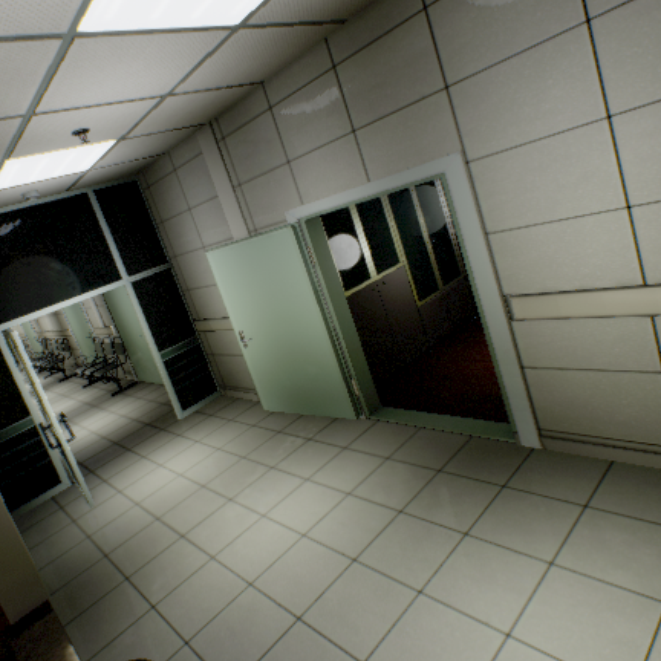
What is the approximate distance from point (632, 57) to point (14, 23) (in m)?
2.84

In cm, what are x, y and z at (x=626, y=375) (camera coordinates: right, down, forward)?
(175, 25, 318)

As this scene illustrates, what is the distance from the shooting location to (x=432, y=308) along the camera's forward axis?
6154 mm

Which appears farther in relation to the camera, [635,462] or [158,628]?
[635,462]

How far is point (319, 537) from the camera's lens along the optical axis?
3541mm

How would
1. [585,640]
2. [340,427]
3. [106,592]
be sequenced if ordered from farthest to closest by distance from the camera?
1. [340,427]
2. [106,592]
3. [585,640]

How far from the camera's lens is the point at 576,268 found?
10.1 feet

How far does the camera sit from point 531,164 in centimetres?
299

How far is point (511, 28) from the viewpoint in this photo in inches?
108

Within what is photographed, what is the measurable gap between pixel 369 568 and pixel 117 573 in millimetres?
2062

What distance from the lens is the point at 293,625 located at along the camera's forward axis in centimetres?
290

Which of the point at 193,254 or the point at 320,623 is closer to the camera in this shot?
the point at 320,623

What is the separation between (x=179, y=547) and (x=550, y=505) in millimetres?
2691

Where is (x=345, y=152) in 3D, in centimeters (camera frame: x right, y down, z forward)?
(10, -143, 384)

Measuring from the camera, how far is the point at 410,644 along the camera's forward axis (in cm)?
260

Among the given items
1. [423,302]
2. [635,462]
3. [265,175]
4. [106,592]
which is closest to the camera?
[635,462]

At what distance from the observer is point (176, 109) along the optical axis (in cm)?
386

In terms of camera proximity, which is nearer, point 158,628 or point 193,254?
point 158,628

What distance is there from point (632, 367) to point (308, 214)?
2654 mm

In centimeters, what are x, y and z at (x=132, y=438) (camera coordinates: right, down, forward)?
(-272, 145, 651)

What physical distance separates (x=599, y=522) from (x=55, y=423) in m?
4.56

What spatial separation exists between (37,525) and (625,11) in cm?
624

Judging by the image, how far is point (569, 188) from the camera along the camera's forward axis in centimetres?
292
